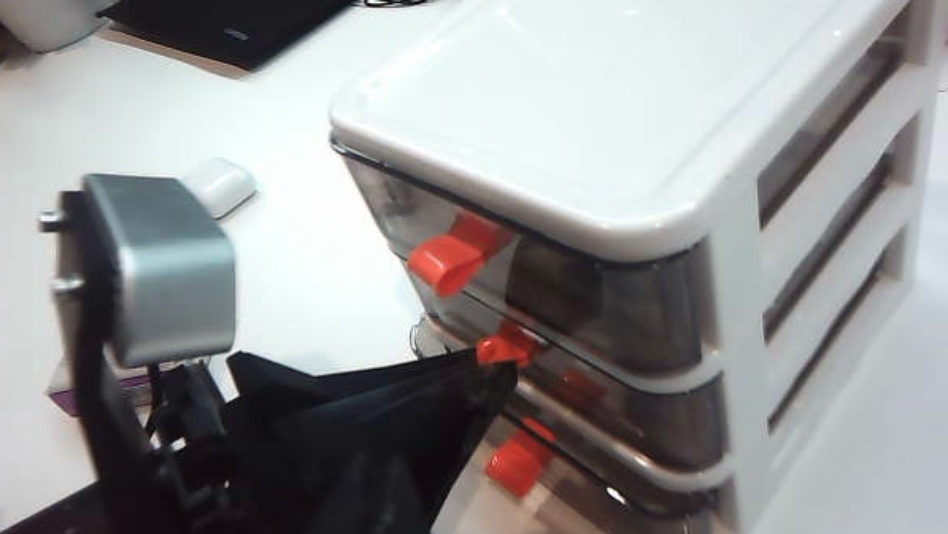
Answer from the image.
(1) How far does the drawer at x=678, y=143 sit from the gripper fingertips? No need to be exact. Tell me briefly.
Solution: It's 11 centimeters.
